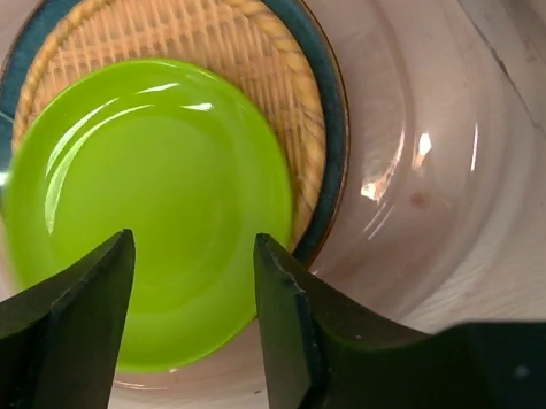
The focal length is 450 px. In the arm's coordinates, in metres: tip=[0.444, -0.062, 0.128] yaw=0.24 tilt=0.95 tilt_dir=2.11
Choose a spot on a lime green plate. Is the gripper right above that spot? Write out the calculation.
Lime green plate: pixel (151, 147)
Going straight down, the gripper lands at: (250, 231)
Gap right in the image ≈ -0.052 m
Gap up in the image ≈ 0.040 m
Image right, in the arm's axes = (cos(yaw), sin(yaw)) = (cos(0.24), sin(0.24)) = (0.971, 0.238)
Image up, in the arm's axes = (-sin(yaw), cos(yaw)) = (-0.238, 0.971)
Move = gap right × image right + gap up × image up = -0.052 × (0.971, 0.238) + 0.040 × (-0.238, 0.971) = (-0.060, 0.026) m
Target = tip + move = (0.444, -0.062) + (-0.060, 0.026) = (0.384, -0.036) m
Distance to move = √((-0.060)² + 0.026²) = 0.065 m
Lined up (within 0.02 m)? 0.065 ≥ 0.02, so no
